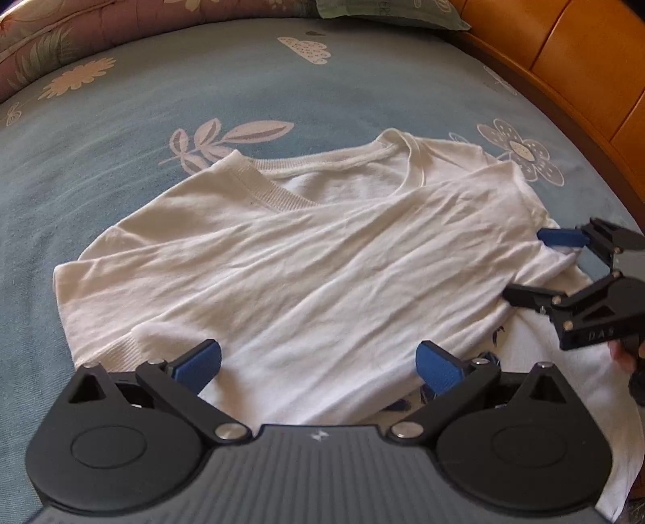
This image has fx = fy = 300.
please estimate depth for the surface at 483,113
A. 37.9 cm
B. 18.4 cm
A
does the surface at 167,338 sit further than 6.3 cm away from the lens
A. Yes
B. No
A
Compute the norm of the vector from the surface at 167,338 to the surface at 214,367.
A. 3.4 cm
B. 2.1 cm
A
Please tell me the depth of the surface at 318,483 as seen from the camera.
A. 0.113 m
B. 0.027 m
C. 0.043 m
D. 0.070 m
C
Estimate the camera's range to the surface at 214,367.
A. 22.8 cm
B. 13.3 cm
B
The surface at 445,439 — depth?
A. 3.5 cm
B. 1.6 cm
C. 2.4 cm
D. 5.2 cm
D
